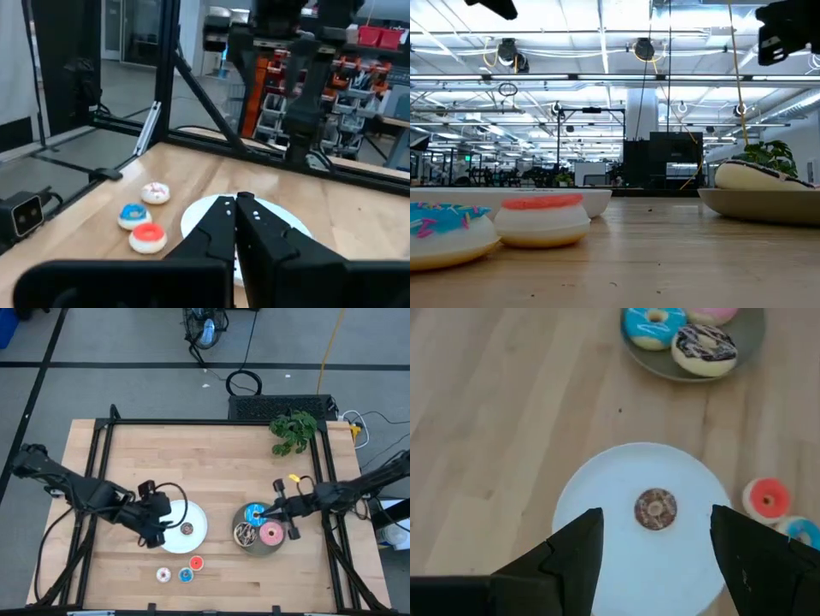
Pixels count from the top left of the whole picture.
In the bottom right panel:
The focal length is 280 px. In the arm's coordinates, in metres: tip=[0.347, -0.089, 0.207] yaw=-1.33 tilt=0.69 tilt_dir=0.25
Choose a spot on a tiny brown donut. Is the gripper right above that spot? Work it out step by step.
Tiny brown donut: at (654, 509)
Spot straight below the gripper: (640, 545)
Gap right in the image ~ 0.015 m
Gap up in the image ~ 0.036 m
Image right, in the arm's axes = (cos(yaw), sin(yaw)) = (cos(-1.33), sin(-1.33)) = (0.238, -0.971)
Image up, in the arm's axes = (-sin(yaw), cos(yaw)) = (0.971, 0.238)
Move = gap right * image right + gap up * image up = 0.015 * (0.238, -0.971) + 0.036 * (0.971, 0.238) = (0.039, -0.006) m
Goal = tip + move = (0.347, -0.089) + (0.039, -0.006) = (0.386, -0.095) m
Distance to move = sqrt(0.039**2 + (-0.006)**2) = 0.039 m
Lined up (within 0.02 m)? 0.039 >= 0.02, so no
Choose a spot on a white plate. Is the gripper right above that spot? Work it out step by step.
White plate: at (602, 480)
Spot straight below the gripper: (640, 545)
Gap right in the image ~ -0.043 m
Gap up in the image ~ 0.075 m
Image right, in the arm's axes = (cos(yaw), sin(yaw)) = (cos(-1.33), sin(-1.33)) = (0.238, -0.971)
Image up, in the arm's axes = (-sin(yaw), cos(yaw)) = (0.971, 0.238)
Move = gap right * image right + gap up * image up = -0.043 * (0.238, -0.971) + 0.075 * (0.971, 0.238) = (0.063, 0.060) m
Goal = tip + move = (0.347, -0.089) + (0.063, 0.060) = (0.410, -0.029) m
Distance to move = sqrt(0.063**2 + 0.060**2) = 0.087 m
Lined up (within 0.02 m)? 0.087 >= 0.02, so no
